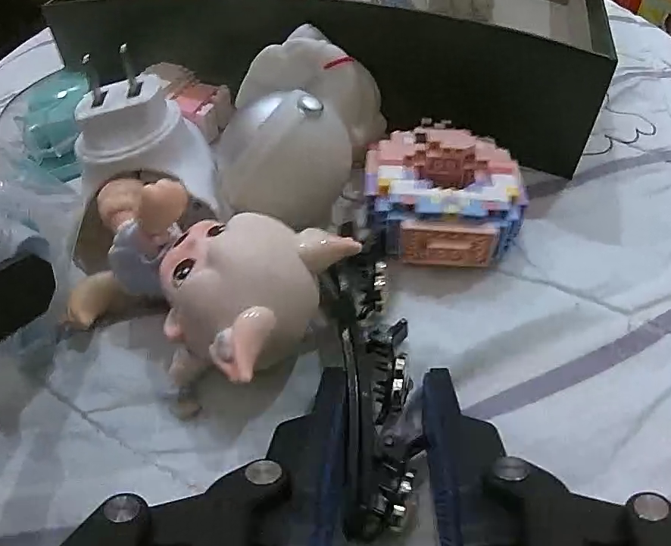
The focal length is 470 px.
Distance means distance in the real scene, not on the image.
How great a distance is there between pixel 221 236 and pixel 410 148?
71 millimetres

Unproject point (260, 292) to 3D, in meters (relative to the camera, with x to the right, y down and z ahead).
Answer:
(-0.017, 0.004, 0.104)

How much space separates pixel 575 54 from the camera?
12.6cm

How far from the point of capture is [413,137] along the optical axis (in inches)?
5.91

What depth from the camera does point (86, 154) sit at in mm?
127

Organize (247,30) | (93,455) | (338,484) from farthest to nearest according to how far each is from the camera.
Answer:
(247,30)
(93,455)
(338,484)

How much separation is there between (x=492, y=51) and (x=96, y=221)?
5.50 inches

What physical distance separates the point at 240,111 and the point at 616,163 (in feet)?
0.50

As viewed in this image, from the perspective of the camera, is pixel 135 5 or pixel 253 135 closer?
pixel 253 135

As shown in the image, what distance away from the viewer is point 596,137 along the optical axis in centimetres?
17.9

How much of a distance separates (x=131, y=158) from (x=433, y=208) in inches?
3.55

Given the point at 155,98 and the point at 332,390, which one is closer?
the point at 332,390

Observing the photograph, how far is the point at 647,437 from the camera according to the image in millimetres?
104

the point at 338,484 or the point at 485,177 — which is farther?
the point at 485,177

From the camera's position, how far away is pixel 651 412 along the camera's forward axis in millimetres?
108

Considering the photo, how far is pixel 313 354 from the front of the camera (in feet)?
0.42

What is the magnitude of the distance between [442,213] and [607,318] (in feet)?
0.20

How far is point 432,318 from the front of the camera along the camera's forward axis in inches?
5.20

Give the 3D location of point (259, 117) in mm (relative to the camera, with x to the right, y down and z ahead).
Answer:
(-23, -45, 132)

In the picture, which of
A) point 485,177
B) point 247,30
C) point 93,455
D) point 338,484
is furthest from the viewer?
point 247,30

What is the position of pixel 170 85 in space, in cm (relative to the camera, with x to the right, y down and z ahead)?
(-7.1, -7.9, 17.9)

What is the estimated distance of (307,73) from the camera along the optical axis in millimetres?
145

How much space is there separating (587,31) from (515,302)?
0.14m
